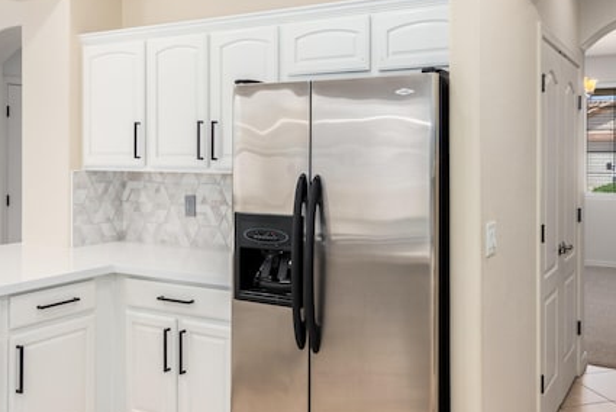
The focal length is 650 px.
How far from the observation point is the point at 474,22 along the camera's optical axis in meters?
2.19

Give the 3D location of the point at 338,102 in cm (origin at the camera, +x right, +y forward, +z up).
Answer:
(11, 239, 38)

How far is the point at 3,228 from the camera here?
5711 mm

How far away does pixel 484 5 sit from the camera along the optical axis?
2233mm

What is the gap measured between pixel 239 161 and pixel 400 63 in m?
0.84

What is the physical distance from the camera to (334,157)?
2396 millimetres

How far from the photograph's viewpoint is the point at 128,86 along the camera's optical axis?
372 centimetres

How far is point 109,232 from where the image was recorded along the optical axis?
163 inches

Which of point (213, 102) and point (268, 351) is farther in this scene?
point (213, 102)

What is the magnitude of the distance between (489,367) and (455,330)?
0.66ft

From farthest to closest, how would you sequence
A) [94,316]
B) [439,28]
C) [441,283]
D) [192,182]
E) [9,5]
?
[9,5]
[192,182]
[94,316]
[439,28]
[441,283]

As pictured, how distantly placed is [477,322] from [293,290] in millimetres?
681

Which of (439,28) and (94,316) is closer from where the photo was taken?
(439,28)

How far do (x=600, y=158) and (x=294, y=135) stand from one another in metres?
7.34

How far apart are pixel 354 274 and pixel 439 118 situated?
2.11ft

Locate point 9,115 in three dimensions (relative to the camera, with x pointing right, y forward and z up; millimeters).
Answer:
(-2553, 5662, 778)

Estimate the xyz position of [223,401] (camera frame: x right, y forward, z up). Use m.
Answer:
(-0.38, 3.00, -0.89)

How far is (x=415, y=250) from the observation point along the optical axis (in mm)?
2240

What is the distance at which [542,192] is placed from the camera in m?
3.12

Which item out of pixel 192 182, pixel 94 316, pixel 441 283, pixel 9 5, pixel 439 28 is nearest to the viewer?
pixel 441 283

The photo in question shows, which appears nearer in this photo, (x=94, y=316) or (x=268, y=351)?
(x=268, y=351)

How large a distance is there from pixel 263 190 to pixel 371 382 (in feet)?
2.77

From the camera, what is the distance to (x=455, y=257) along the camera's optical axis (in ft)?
7.51
